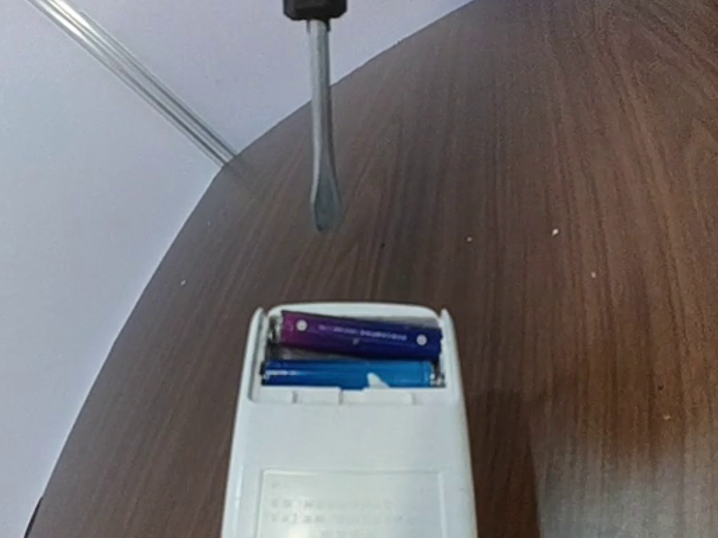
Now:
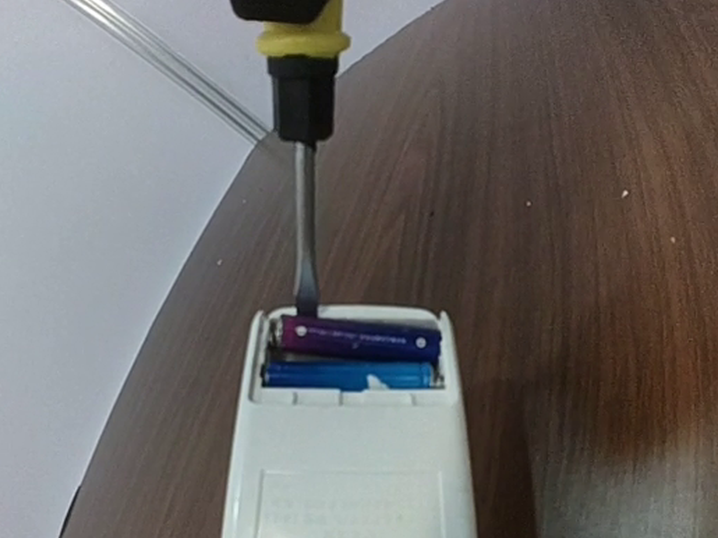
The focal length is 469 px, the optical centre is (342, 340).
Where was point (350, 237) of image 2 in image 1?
[307, 265]
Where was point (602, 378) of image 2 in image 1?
[524, 396]
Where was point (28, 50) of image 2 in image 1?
[5, 62]
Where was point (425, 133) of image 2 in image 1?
[382, 167]
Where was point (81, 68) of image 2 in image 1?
[56, 84]
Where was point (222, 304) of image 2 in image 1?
[184, 324]
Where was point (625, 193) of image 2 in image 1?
[555, 232]
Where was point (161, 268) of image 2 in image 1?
[124, 285]
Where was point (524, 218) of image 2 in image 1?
[464, 253]
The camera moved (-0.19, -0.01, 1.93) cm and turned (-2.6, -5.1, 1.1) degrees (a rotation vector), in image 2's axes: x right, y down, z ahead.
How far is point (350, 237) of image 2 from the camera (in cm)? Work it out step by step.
Match in image 1: (307, 265)
Lens distortion: small
With the camera's turn undone = (307, 265) rotated by (2.6, 5.1, -1.1) degrees = (347, 244)
Shift in y = 244 - 237 = 7 px, too small to triangulate
Estimated depth ≈ 27.2 cm
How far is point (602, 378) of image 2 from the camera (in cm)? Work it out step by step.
Match in image 1: (524, 396)
Lens distortion: too large to triangulate
Estimated depth ≈ 11.5 cm
